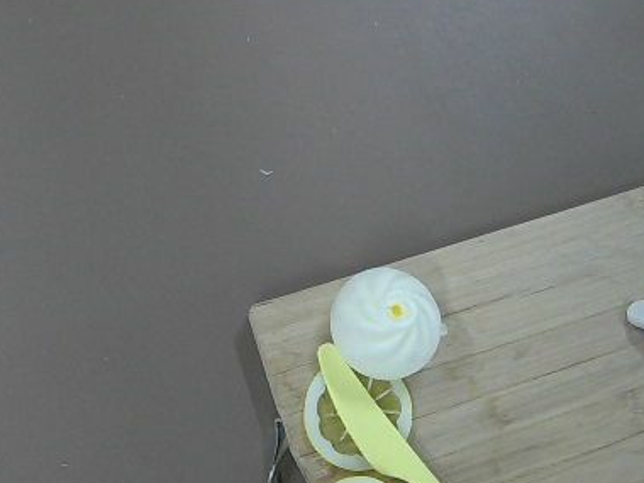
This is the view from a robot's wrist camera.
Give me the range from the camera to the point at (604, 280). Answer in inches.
18.5in.
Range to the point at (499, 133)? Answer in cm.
50.8cm.
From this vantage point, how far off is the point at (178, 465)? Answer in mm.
425mm.
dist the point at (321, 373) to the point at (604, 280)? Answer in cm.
17.7cm.
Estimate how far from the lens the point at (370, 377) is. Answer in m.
0.425m.
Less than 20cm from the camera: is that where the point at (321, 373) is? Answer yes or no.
No.
